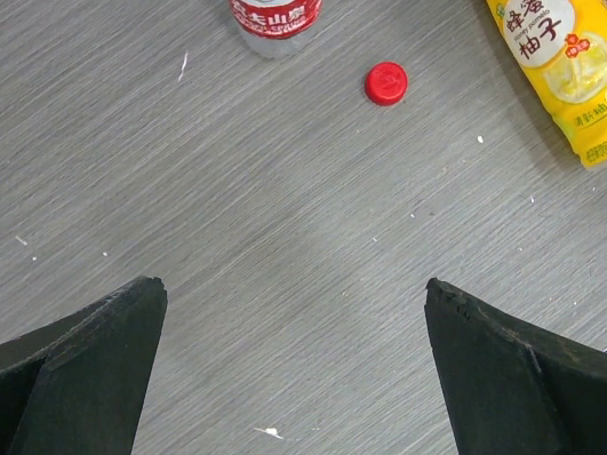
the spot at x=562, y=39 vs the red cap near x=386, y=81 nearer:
spot at x=562, y=39
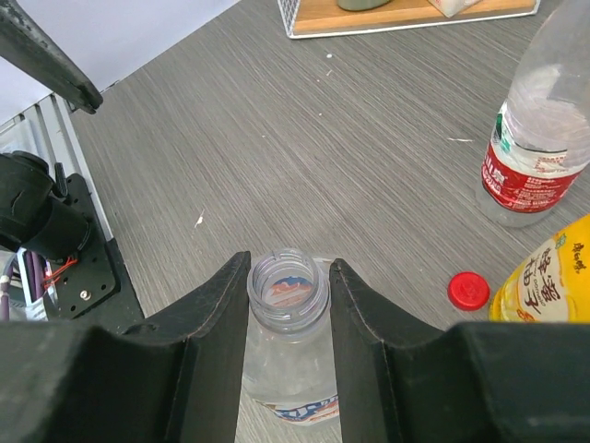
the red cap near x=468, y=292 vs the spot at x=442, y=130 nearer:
red cap near x=468, y=292
